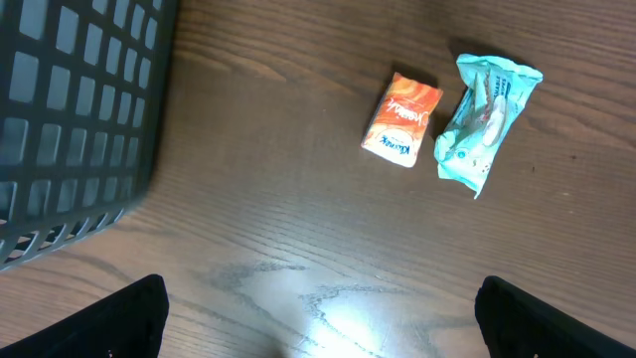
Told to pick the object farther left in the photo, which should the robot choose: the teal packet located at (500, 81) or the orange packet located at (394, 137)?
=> the orange packet
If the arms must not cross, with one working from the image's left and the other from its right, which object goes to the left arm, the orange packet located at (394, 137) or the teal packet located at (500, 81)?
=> the orange packet
